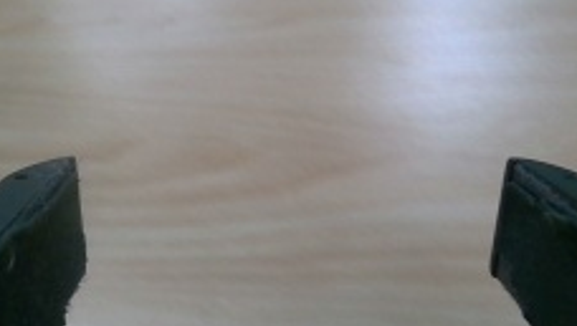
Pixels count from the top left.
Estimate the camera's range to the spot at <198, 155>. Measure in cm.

22.2

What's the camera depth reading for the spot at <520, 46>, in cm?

25.5

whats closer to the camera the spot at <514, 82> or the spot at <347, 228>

spot at <347, 228>

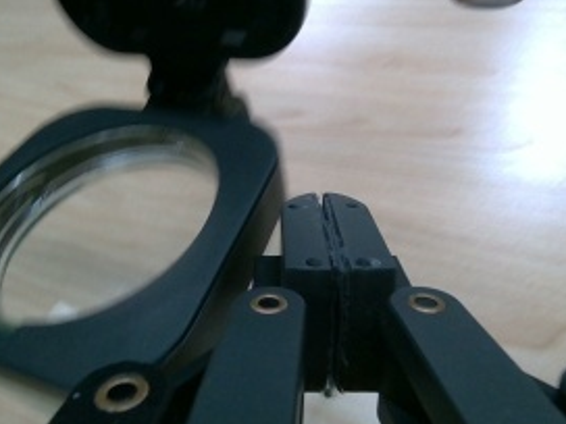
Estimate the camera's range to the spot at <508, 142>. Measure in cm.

21.1

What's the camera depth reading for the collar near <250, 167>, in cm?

11.0

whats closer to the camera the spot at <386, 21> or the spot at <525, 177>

spot at <525, 177>

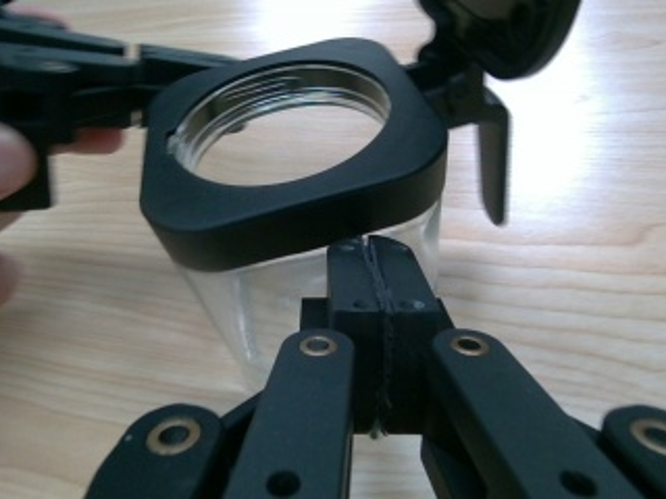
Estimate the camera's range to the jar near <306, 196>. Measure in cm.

10.5

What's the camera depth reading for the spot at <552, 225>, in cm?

18.5

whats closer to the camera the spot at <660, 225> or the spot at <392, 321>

spot at <392, 321>

